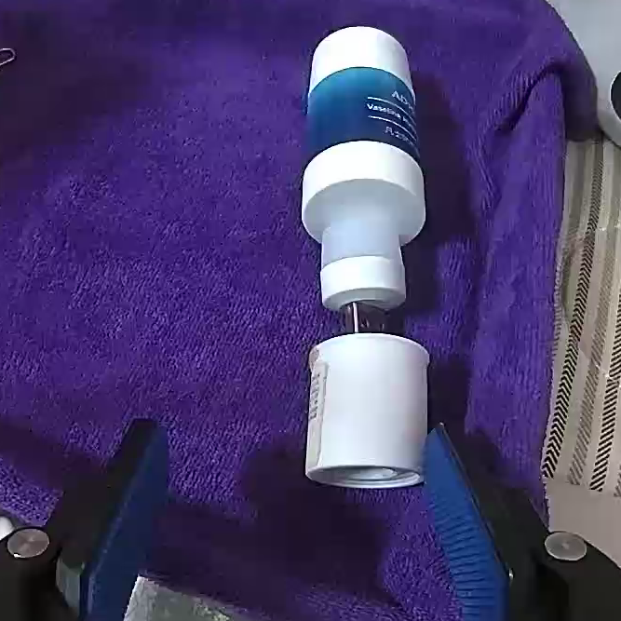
Estimate how far from the lens the purple towel is. Give it in inches. Number only. -> 7.1
Which lies at a shorter distance from the camera: the white cap or the blue-and-white bottle? -> white cap
In the real world, how wide is the white cap in inches? Number only. -> 1.1
